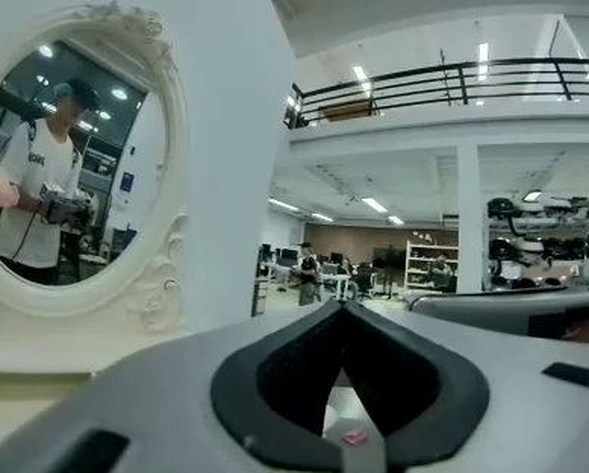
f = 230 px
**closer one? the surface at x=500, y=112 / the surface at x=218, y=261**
the surface at x=218, y=261

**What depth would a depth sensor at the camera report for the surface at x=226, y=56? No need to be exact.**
0.6 metres

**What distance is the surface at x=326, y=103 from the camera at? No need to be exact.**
3.2 metres

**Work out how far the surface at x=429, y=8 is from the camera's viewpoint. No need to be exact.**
2.0 metres

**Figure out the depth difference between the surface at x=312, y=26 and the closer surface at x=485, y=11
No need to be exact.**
1.6 metres

